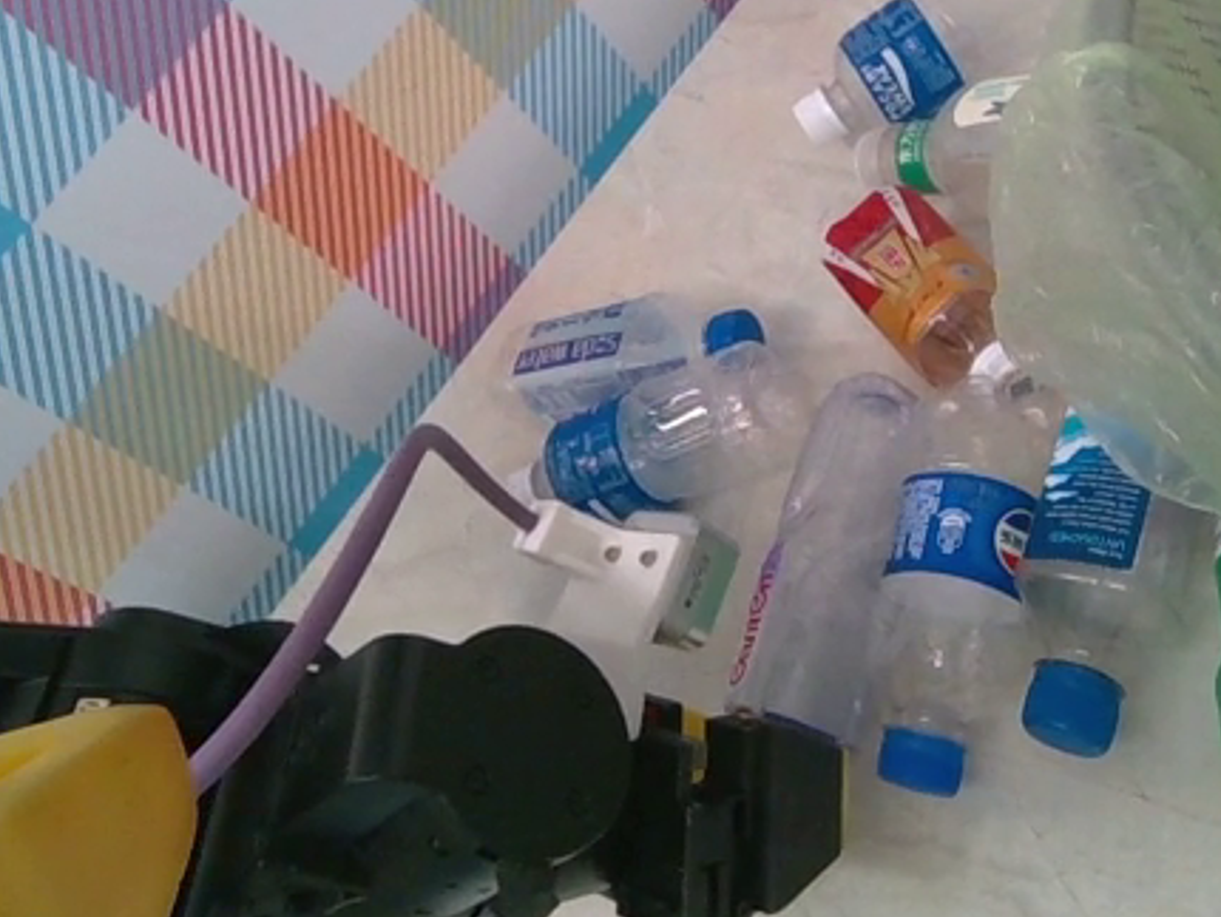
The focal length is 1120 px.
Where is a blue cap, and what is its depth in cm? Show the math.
Location: (1071, 699)
Edges: (1029, 693), (1118, 722)
Span in pixels = √((1118 - 1029)² + (722 - 693)²) = 94 px
True span ≈ 3.0 cm
Distance = focal length · true span / span in pixels = 1120 · 3.0 / 94 = 35.7 cm
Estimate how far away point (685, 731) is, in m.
0.376
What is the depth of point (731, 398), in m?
0.545
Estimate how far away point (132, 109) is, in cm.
65.8
